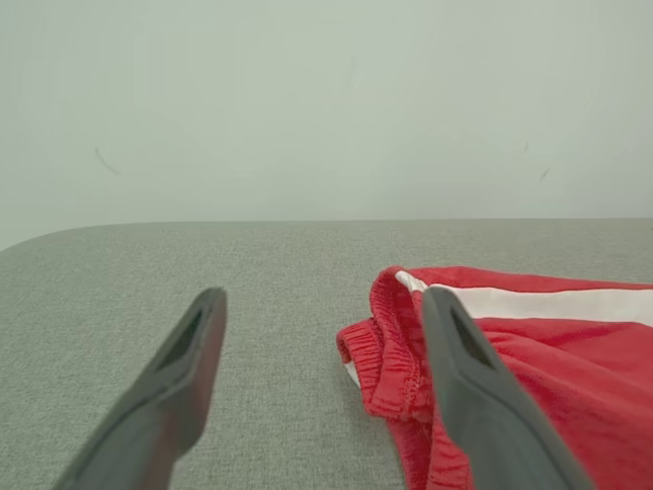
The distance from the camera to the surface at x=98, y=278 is 35.7cm.
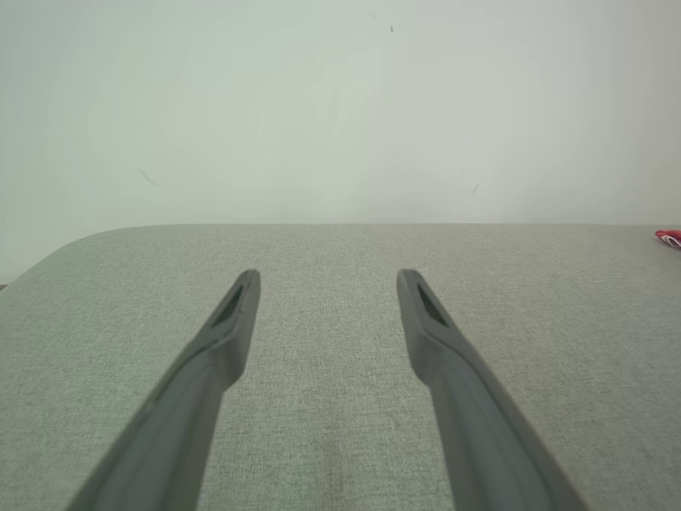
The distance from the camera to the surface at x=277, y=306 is 26.5cm.
